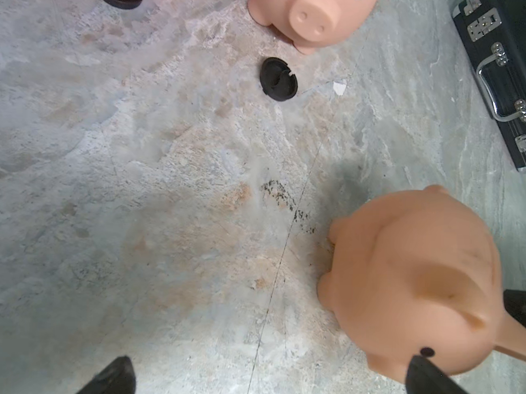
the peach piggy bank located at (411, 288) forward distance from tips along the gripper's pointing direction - 52 mm
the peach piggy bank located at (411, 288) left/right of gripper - right
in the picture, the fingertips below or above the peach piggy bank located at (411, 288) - below
